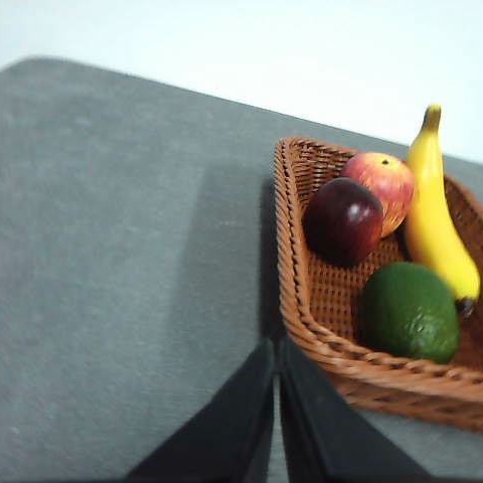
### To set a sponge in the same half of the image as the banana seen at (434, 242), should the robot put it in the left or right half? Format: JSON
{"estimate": "right"}

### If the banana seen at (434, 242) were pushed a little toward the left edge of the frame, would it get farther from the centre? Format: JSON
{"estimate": "no"}

